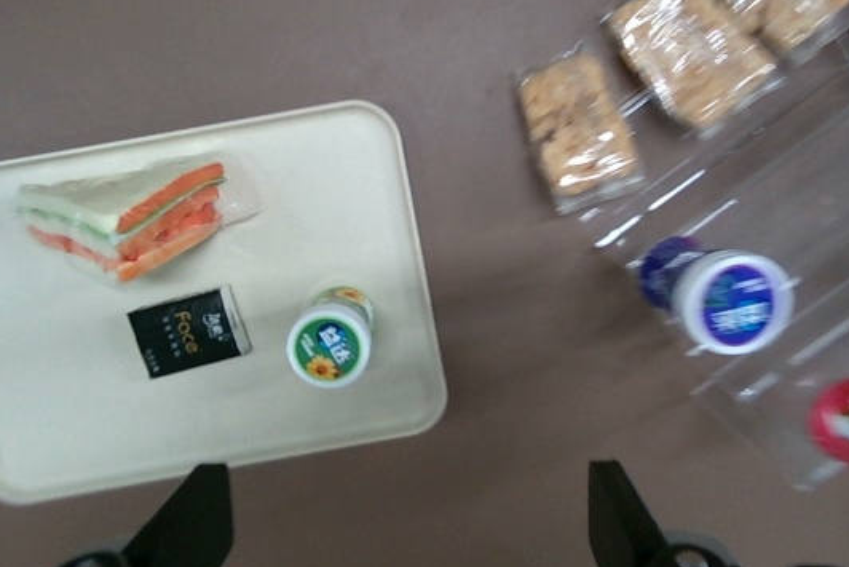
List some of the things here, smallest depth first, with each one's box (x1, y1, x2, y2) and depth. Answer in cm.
blue bottle white cap: [672, 251, 793, 355]; 31.9 cm
wrapped sandwich: [18, 158, 225, 281]; 37.0 cm
white bottle green lid: [287, 286, 372, 388]; 37.6 cm
wrapped cracker pack: [515, 45, 645, 214]; 42.4 cm
black small box: [128, 286, 251, 379]; 45.2 cm

